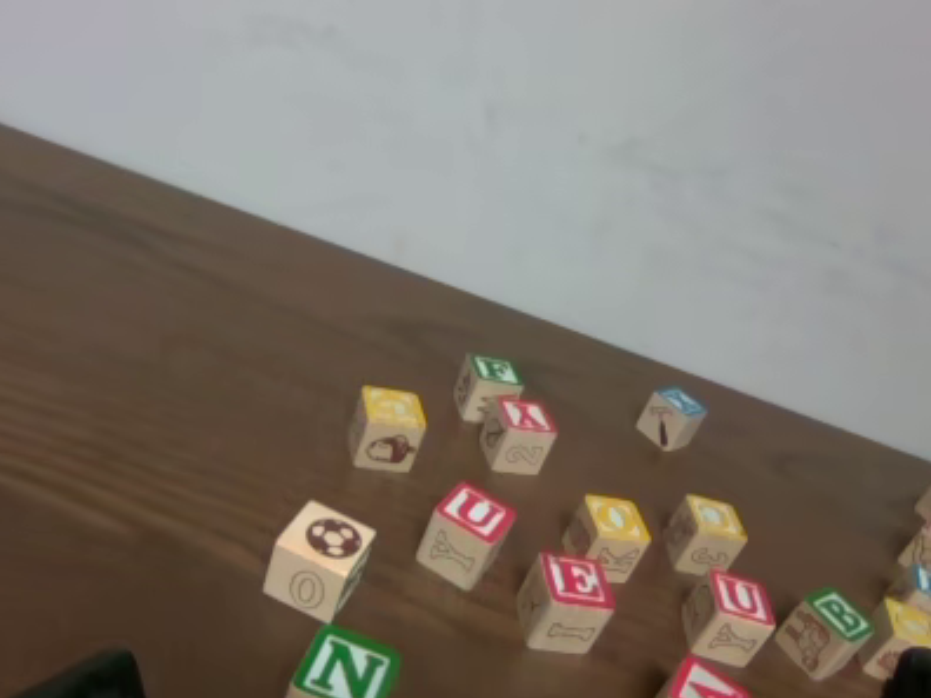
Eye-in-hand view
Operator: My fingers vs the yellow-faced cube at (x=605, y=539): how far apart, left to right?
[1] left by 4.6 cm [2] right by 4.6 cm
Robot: [2] right by 4.6 cm
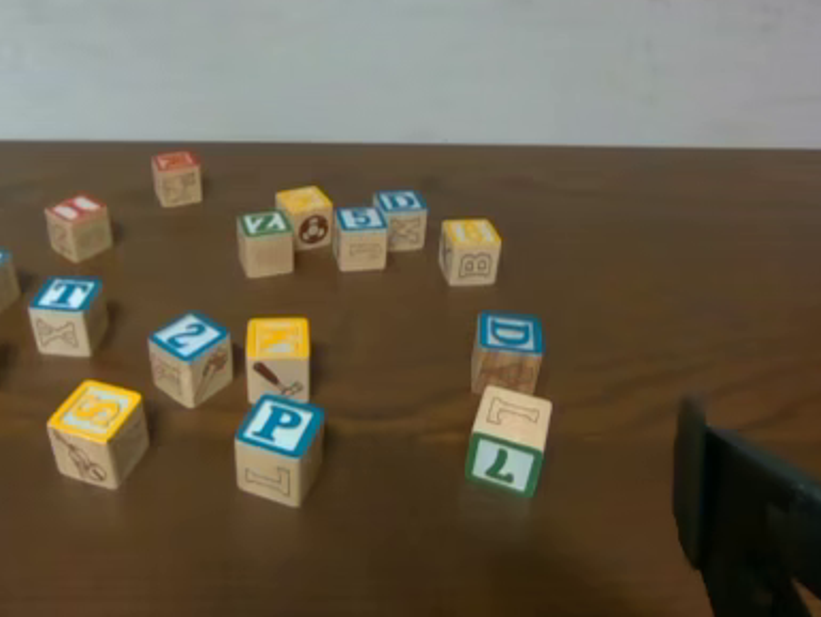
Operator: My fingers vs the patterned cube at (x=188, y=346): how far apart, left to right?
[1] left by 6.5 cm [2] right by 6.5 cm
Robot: [1] left by 6.5 cm
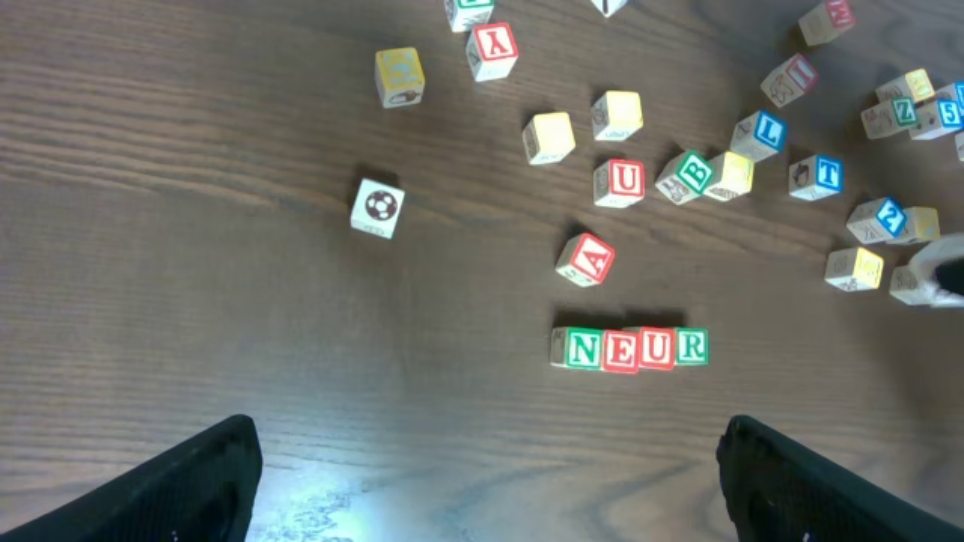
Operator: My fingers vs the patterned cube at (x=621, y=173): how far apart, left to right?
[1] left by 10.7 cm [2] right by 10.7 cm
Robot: [2] right by 10.7 cm
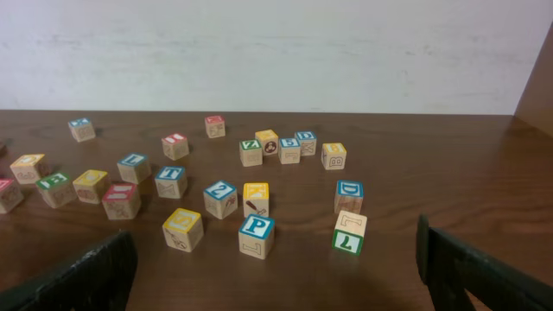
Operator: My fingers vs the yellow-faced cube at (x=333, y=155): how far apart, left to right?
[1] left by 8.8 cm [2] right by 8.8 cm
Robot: [2] right by 8.8 cm
